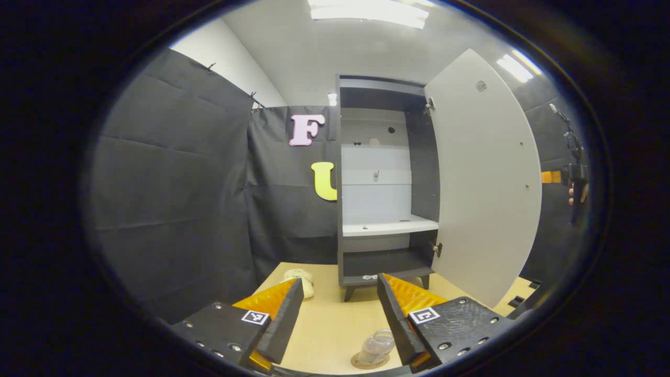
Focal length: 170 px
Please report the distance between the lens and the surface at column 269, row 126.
around 52.5in
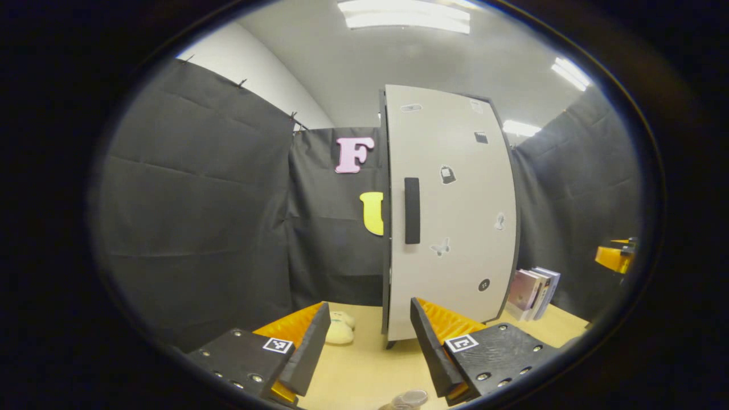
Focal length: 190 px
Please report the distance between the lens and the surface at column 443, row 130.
around 17.3in
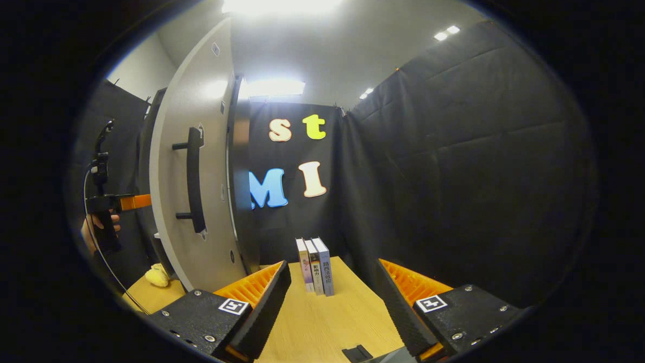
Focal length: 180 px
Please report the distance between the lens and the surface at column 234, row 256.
around 15.3in
